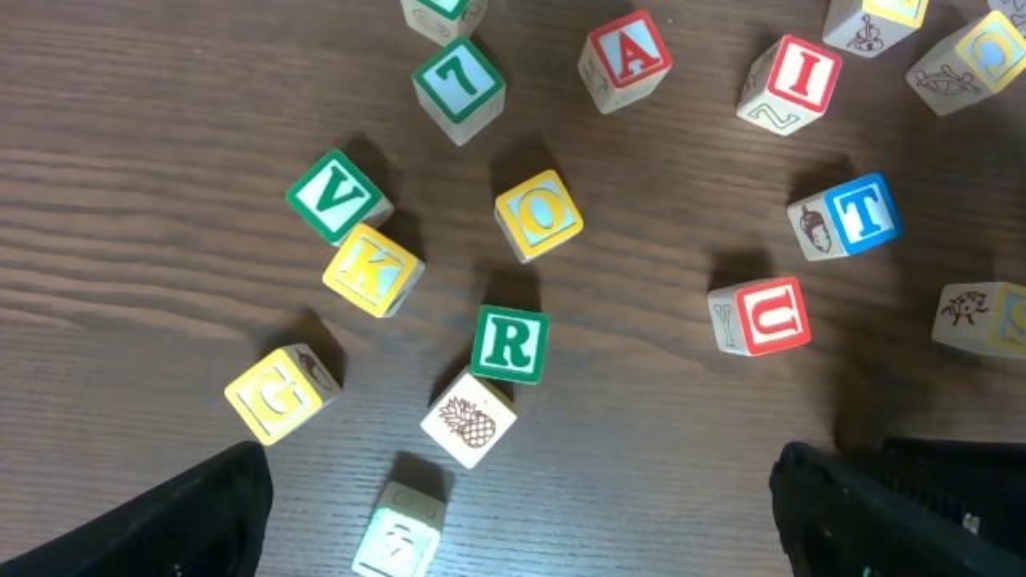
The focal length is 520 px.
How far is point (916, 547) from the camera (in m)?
0.06
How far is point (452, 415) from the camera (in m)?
0.22
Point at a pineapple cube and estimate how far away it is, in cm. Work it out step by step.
Position in the image: (470, 420)
Endpoints: (443, 447), (495, 388)
Span in pixels = sqrt((495 - 443)**2 + (447 - 388)**2) = 79 px
Real span ~ 3.3 cm
Distance = focal length * real span / span in pixels = 520 * 3.3 / 79 = 21.7 cm
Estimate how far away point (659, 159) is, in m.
0.26
